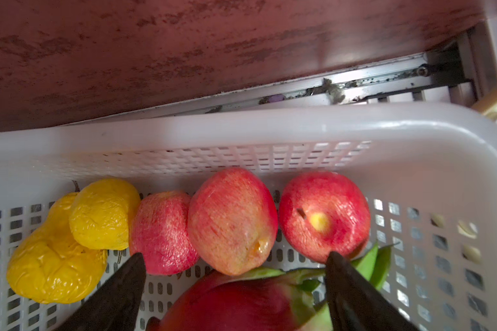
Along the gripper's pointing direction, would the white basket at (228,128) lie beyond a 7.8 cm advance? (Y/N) N
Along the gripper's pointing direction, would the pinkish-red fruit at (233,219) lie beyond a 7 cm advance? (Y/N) N
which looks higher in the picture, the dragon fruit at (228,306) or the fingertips the fingertips
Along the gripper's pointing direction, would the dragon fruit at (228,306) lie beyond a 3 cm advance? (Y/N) N
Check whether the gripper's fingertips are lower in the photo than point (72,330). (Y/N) N
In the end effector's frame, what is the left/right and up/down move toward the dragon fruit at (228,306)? 0.1 cm to the left and 6.0 cm down
